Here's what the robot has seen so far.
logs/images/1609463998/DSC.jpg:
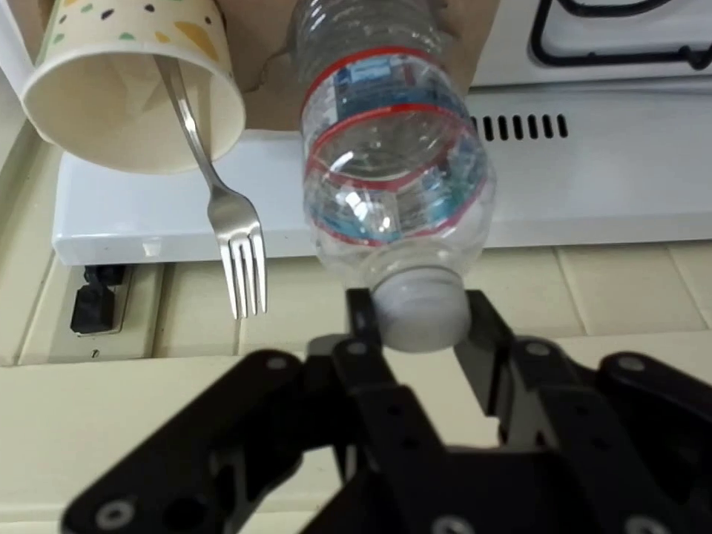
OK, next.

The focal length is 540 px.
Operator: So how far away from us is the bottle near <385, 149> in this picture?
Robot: 171 mm
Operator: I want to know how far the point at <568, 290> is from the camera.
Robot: 419 mm
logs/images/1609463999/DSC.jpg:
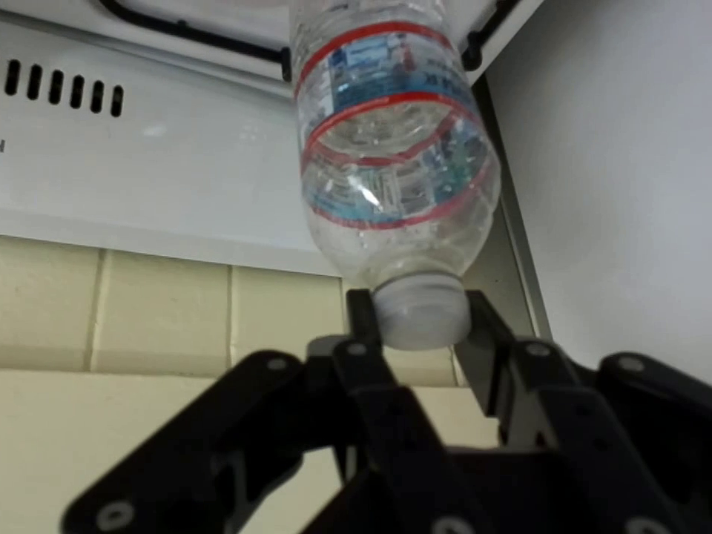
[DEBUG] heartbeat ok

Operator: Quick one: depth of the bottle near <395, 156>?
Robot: 168 mm
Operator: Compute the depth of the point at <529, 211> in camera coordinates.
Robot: 399 mm
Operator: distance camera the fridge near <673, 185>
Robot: 304 mm
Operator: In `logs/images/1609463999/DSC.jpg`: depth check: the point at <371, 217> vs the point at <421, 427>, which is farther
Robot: the point at <371, 217>
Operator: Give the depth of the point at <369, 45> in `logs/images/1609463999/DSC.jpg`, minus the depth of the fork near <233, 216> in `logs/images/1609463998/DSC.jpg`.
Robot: -81 mm
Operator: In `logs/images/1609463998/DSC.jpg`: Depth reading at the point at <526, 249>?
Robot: 442 mm
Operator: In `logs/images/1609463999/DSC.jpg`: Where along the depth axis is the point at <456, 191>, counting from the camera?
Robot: 167 mm
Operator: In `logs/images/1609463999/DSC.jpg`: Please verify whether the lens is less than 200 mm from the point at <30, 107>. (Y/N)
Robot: N
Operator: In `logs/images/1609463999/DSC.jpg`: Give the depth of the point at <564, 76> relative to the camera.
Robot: 376 mm
